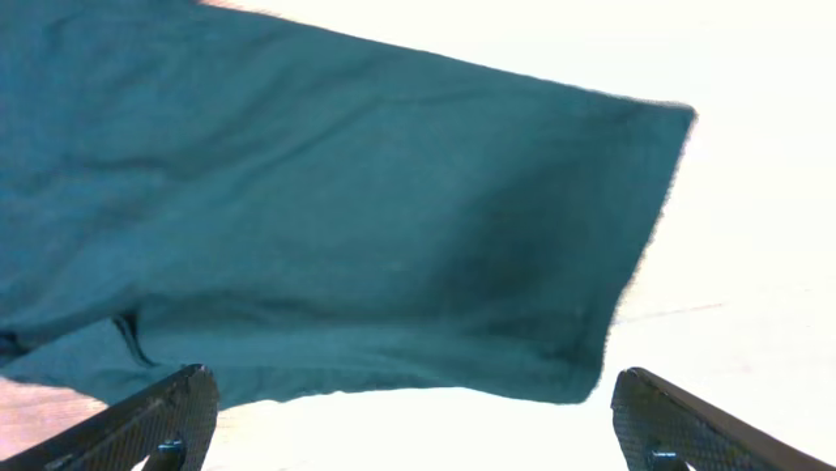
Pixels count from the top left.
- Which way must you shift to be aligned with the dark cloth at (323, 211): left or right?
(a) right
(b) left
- b
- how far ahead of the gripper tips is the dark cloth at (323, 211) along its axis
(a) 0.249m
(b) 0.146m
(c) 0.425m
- a
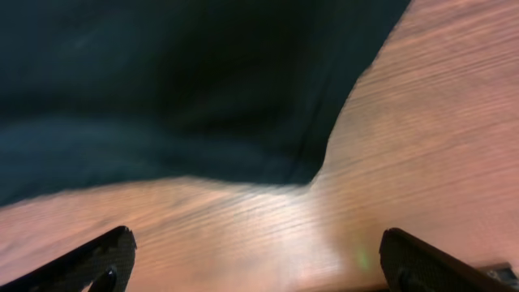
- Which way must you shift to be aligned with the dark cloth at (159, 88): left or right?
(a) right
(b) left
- b
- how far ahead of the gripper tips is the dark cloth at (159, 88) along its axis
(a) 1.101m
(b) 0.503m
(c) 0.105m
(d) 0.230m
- c
